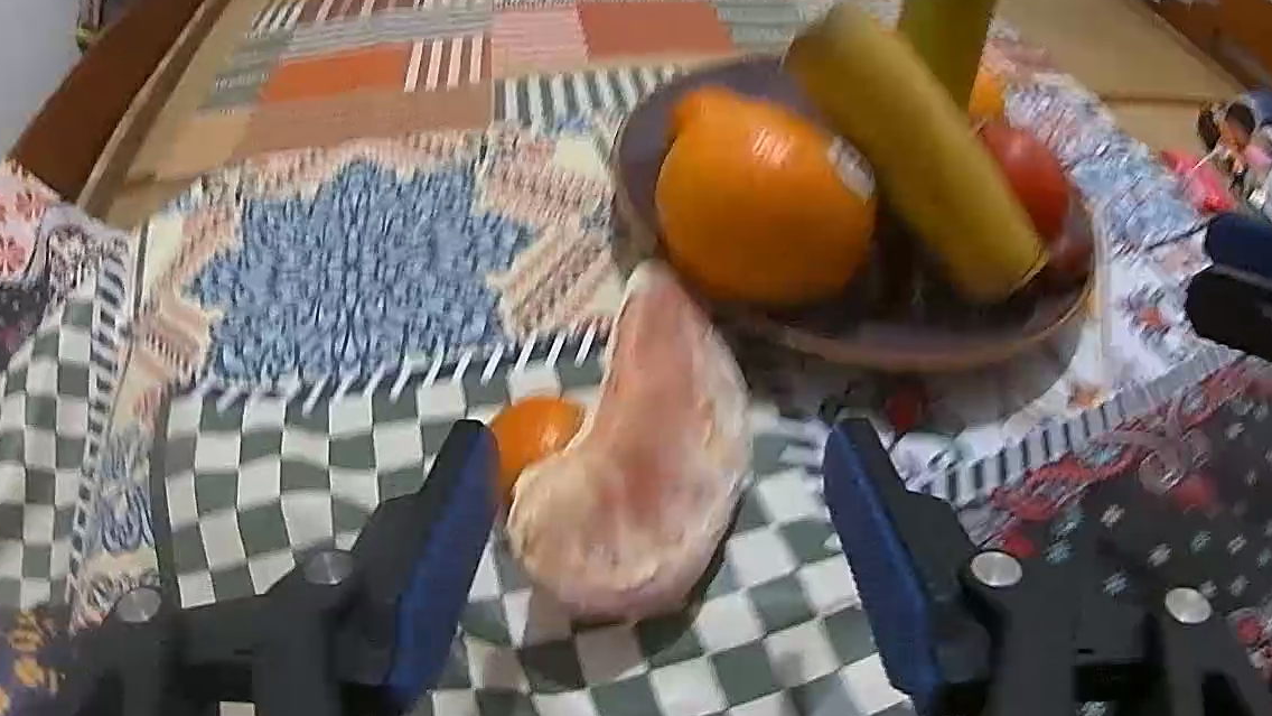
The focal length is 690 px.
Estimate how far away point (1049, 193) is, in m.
0.220
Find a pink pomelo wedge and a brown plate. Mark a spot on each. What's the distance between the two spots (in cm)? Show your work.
Pink pomelo wedge: at (617, 524), depth ≈ 14.1 cm
Brown plate: at (897, 317), depth ≈ 21.5 cm
Gap in the image plane ≈ 9.4 cm
Depth gap = 21.5 - 14.1 = 7.4 cm
Straight-line distance = √(gap in the image plane² + depth gap²) = √(9.4² + 7.4²) = 12.0 cm
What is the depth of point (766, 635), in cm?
15.0
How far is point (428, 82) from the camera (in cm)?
70.4
